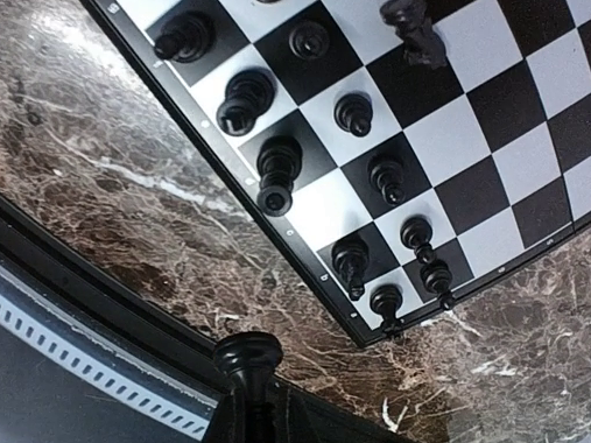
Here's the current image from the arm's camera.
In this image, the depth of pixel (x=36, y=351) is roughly 0.268 metres.
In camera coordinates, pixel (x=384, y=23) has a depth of 0.138 metres.
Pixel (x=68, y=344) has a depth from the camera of 0.259 metres.
